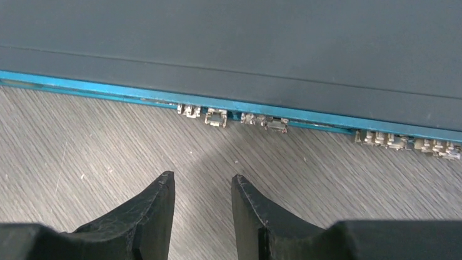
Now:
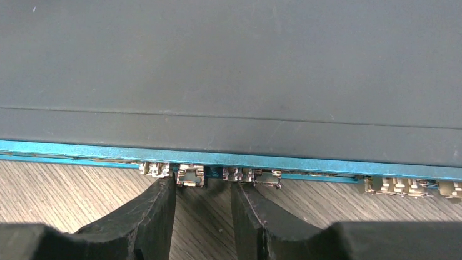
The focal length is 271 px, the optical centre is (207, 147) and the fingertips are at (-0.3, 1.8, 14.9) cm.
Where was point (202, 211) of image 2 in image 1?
[222, 145]
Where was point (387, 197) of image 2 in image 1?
[375, 147]
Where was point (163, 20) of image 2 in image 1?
out of view
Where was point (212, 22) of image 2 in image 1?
out of view
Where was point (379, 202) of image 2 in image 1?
[368, 151]
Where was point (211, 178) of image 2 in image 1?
[232, 121]
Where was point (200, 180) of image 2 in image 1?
[223, 122]
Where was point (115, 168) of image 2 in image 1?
[156, 106]
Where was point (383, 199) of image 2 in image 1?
[372, 149]
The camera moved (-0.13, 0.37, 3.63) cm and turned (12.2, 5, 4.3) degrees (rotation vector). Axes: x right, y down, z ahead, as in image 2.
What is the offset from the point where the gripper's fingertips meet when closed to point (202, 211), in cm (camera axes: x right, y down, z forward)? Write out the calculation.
Same point in image 1: (222, 145)
Lens distortion: small
Without the rotation = (222, 145) rotated by (-12.2, -5, -4.3) degrees = (200, 203)
Parallax in y = 203 - 211 = -8 px, too small to triangulate
Depth by eye ≈ 15.0 cm
Right of the camera = (x - centre x) * depth / focal length = (202 - 207) * 15.0 / 271 = -0.3 cm
Down from the camera = (y - centre y) * depth / focal length = (211 - 147) * 15.0 / 271 = 3.5 cm
Offset = (right, down, depth) - fingertips = (-0.3, 3.5, 15.0) - (-0.3, 1.8, 14.9) = (0.0, 1.7, 0.1) cm
If I closed now, would that point be between the fingertips? maybe
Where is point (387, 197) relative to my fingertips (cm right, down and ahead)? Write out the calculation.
Same point in image 1: (375, 147)
Lens distortion: small
Without the rotation = (375, 147) rotated by (-12.2, -5, -4.3) degrees = (348, 193)
Parallax in x = 348 - 387 = -39 px
Pixels from centre = 348 - 207 = 141 px
Depth = (focal length * move right - pixels from centre * move ahead) / parallax = (271 * (-0.13) - 141 * 3.63) / (-39) = (-35.23 - 511.83) / (-39) = -547.06 / (-39) = 14.0 cm
Right of the camera = (x - centre x) * depth / focal length = (387 - 207) * 14.0 / 271 = 9.3 cm
Down from the camera = (y - centre y) * depth / focal length = (197 - 147) * 14.0 / 271 = 2.6 cm
Offset = (right, down, depth) - fingertips = (9.3, 2.6, 14.0) - (-0.3, 1.8, 14.9) = (9.6, 0.8, -0.9) cm
If I closed now, would that point be between the fingertips? no
